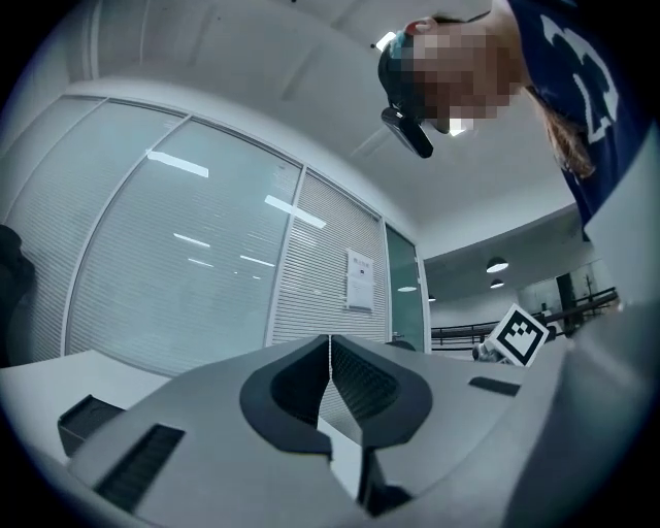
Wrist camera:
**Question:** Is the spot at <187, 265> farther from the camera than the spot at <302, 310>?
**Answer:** No.

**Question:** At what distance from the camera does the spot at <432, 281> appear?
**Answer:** 16.6 feet.

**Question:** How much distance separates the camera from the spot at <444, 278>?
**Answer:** 15.6 feet.

